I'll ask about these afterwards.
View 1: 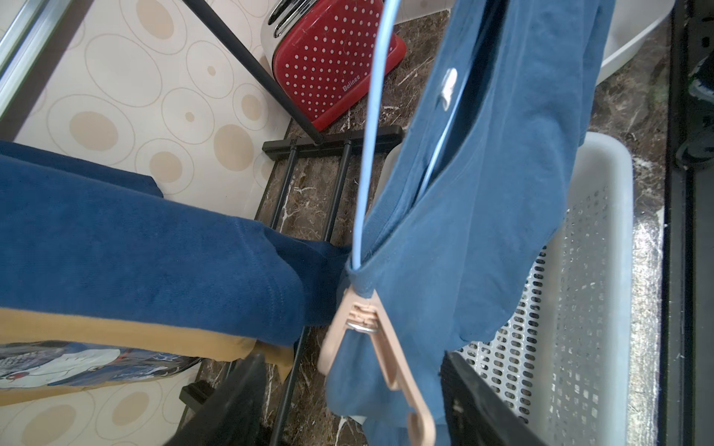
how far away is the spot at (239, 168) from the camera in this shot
64.1 cm

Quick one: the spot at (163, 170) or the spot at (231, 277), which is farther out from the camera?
The spot at (163, 170)

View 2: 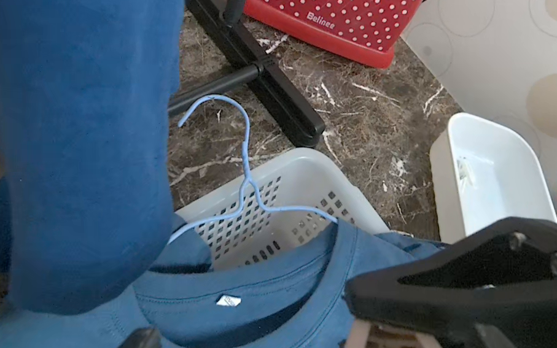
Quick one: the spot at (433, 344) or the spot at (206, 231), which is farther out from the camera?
The spot at (206, 231)

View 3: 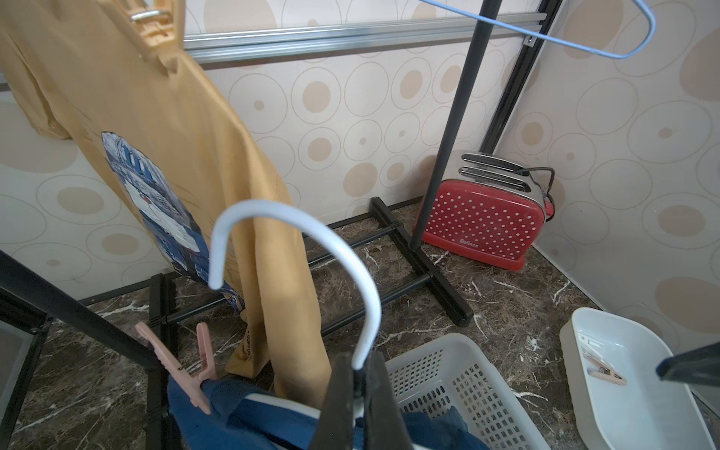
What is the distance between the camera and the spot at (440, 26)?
48.9 cm

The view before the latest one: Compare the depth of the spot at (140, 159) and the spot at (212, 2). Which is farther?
The spot at (212, 2)

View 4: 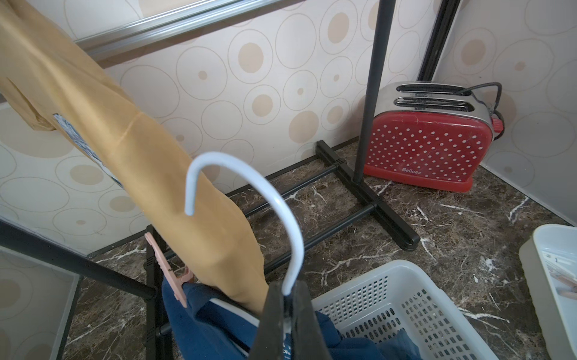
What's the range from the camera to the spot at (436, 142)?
44.4 cm

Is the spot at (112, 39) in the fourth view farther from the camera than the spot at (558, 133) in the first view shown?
Yes

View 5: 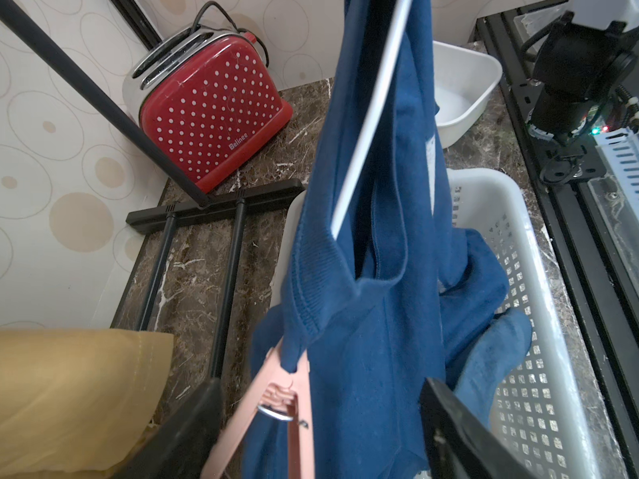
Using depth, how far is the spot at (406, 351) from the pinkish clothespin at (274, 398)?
13.8 cm

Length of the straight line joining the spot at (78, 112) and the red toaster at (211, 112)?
26.3 cm

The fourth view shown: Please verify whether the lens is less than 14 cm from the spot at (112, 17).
No

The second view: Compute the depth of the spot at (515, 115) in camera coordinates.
69.5 cm

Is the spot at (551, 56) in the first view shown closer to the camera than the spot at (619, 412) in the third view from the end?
Yes

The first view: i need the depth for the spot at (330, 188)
55.8 cm

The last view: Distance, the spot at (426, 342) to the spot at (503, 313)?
12.5 cm

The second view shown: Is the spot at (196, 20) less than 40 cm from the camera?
No

